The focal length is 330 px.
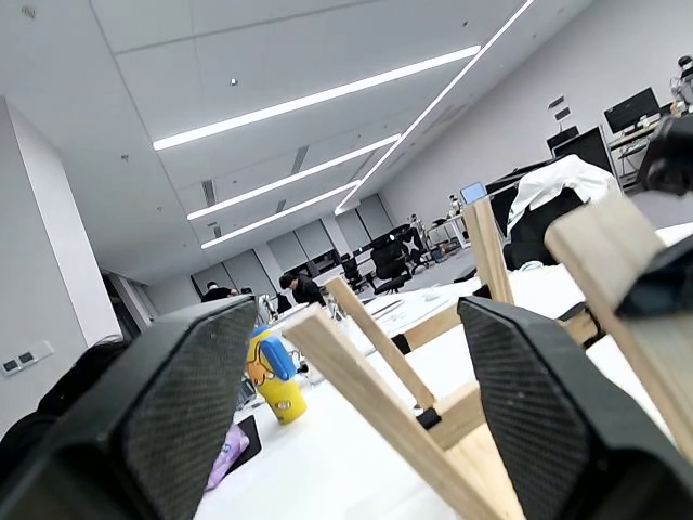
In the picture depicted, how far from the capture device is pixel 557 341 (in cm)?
6.6

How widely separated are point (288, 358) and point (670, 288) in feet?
1.996

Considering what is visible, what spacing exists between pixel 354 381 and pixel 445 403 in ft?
0.265

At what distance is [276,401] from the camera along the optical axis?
2.225 ft

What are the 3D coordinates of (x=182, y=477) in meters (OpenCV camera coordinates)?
(-0.033, 0.037, 0.063)

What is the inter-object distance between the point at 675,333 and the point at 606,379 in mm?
137

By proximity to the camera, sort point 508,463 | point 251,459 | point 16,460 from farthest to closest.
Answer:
point 16,460
point 251,459
point 508,463

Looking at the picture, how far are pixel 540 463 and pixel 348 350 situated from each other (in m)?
0.098

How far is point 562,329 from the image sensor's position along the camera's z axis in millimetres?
69

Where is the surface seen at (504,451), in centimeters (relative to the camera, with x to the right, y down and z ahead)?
(3.4, 3.8, 7.5)

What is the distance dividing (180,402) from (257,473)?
1.885 feet

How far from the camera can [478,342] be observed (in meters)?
0.086

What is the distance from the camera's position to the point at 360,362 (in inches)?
6.08

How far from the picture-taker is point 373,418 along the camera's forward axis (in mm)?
160

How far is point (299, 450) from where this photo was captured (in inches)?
21.52

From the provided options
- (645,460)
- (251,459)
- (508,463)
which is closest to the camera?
(645,460)

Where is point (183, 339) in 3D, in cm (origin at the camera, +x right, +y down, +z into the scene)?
(-3.3, 1.1, 6.4)

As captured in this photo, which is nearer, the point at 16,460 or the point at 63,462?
the point at 63,462

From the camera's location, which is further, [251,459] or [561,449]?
[251,459]

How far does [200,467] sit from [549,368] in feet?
0.234

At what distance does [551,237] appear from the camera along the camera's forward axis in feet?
0.603

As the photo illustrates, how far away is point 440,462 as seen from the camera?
0.169 meters

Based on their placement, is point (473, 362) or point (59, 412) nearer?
point (473, 362)
